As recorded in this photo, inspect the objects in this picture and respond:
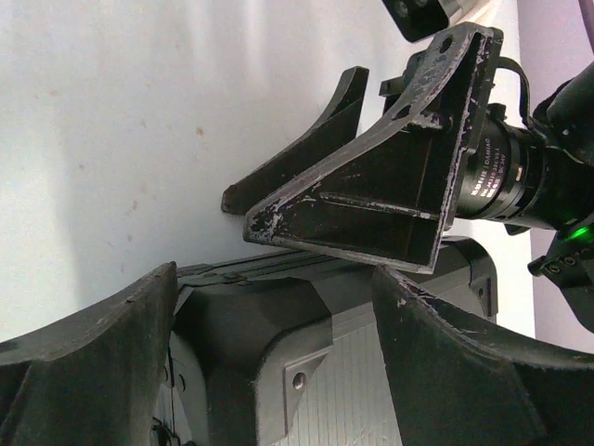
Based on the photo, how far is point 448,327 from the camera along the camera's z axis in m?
0.09

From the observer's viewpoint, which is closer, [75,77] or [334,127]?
[75,77]

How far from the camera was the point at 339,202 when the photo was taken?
0.17 m

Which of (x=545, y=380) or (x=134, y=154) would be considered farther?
(x=134, y=154)

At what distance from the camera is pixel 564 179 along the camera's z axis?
219 millimetres

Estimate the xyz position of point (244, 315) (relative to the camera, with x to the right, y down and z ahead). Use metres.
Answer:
(-0.017, 0.030, 0.130)

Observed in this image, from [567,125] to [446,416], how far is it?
17.8 cm

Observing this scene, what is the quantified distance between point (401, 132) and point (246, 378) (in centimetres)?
11.2

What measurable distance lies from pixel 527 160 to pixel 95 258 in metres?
0.22

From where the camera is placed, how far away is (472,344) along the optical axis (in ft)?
0.25

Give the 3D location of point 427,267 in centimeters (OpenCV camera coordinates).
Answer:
(5.3, 1.8, 16.7)

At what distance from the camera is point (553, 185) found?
0.716 feet

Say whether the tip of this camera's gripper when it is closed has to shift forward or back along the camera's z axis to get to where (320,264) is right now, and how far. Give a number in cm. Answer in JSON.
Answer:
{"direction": "forward", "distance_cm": 4.6}

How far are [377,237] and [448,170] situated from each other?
0.04 m

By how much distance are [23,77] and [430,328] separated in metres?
0.18

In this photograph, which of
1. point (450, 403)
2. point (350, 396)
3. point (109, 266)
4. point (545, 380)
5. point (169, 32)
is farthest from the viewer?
point (169, 32)

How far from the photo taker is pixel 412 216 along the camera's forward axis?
173 millimetres

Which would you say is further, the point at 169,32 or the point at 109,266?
the point at 169,32

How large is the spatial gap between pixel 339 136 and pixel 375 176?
0.287 ft

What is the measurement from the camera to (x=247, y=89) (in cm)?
24.7

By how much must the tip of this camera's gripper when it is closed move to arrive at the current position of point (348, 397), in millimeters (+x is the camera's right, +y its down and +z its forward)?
(28, 49, 7)

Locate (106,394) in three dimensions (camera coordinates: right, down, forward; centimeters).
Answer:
(-4.0, 3.6, 8.2)

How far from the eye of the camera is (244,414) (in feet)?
0.39

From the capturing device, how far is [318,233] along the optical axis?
166 mm

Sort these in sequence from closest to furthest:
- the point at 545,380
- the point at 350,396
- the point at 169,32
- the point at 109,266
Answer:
the point at 545,380 → the point at 350,396 → the point at 109,266 → the point at 169,32

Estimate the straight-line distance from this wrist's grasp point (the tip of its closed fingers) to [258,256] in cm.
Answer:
9.3

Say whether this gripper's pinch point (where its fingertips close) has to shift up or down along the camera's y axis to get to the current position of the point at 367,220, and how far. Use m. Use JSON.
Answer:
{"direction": "up", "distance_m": 0.020}
